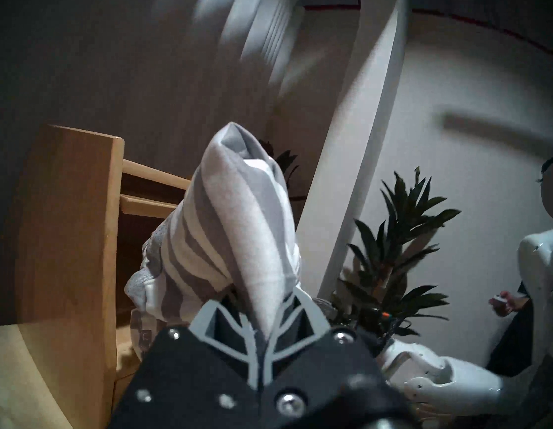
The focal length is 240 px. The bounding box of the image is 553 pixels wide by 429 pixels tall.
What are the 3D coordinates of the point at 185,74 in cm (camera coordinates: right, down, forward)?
(-46.7, -72.8, 117.4)

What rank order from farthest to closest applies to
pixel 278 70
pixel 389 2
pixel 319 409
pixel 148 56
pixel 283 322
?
pixel 278 70, pixel 389 2, pixel 148 56, pixel 283 322, pixel 319 409

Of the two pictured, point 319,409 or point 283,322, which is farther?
point 283,322

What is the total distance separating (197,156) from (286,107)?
0.98m

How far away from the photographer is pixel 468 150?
4.750 feet

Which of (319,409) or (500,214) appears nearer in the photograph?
(319,409)

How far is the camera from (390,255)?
1.34 m

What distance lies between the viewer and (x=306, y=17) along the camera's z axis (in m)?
1.96

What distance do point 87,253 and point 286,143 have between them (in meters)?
1.84

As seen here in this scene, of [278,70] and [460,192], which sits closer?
[460,192]

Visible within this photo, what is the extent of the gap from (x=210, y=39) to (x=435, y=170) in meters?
1.59

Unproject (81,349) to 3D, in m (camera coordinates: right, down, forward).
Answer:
(-0.208, 0.145, 0.212)

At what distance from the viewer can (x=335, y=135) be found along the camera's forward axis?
1.21m

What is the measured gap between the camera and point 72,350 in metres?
0.22

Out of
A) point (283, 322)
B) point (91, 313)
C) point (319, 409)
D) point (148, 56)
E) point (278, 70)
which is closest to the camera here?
point (319, 409)

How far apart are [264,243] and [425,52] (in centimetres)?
220.2

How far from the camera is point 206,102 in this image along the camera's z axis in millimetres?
1336

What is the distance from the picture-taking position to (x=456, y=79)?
1491 mm

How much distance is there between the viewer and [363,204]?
1.64m

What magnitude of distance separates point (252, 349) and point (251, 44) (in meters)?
1.87

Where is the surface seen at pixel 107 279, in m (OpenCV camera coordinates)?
(-0.159, 0.061, 0.206)

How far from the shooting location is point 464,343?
1.34m

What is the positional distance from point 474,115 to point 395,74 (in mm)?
641
